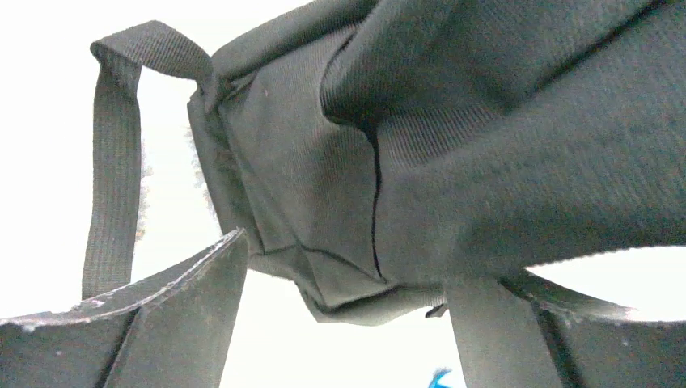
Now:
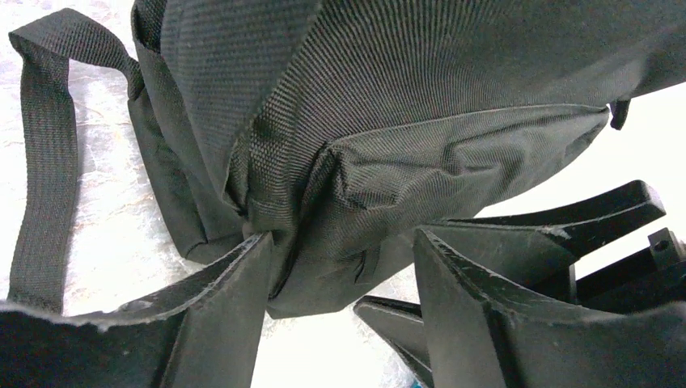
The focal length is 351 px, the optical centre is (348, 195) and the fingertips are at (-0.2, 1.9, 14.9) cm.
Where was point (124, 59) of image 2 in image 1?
[208, 72]
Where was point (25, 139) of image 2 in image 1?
[94, 144]
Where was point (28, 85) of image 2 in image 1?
[102, 93]
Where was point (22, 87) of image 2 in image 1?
[96, 95]
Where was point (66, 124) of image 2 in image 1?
[132, 129]
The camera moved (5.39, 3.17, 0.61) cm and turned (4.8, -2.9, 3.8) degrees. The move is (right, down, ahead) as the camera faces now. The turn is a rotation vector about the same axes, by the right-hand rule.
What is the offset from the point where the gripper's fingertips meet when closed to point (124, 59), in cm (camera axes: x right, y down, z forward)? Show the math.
Match in image 1: (208, 72)
Lens distortion: small
Without the rotation = (208, 72) rotated by (-4.8, 2.9, -3.8) degrees = (225, 115)
Parallax in x = 225 - 124 = 101 px
Pixels from centre = 225 - 348 = -123 px
Depth = (focal length × move right - pixels from centre × move ahead) / parallax = (351 × 5.39 - (-123) × 0.61) / 101 = (1891.89 - (-75.03)) / 101 = 1966.92 / 101 = 19.5 cm
Right of the camera ≈ -12.7 cm
Down from the camera ≈ -7.6 cm
Offset = (right, down, depth) - fingertips = (-12.7, -7.6, 19.5) - (-0.2, 1.9, 14.9) = (-12.5, -9.5, 4.6) cm
Is that point where the fingertips would close? no
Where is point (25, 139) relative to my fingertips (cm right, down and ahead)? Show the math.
Match in image 1: (94, 144)
Lens distortion: small
Without the rotation = (94, 144) rotated by (-4.8, 2.9, -3.8) degrees = (120, 191)
Parallax in x = 120 - 25 = 95 px
Pixels from centre = 120 - 348 = -228 px
Depth = (focal length × move right - pixels from centre × move ahead) / parallax = (351 × 5.39 - (-228) × 0.61) / 95 = (1891.89 - (-139.08)) / 95 = 2030.97 / 95 = 21.4 cm
Right of the camera ≈ -20.0 cm
Down from the camera ≈ -3.5 cm
Offset = (right, down, depth) - fingertips = (-20.0, -3.5, 21.4) - (-0.2, 1.9, 14.9) = (-19.8, -5.4, 6.5) cm
Is that point where the fingertips would close? no
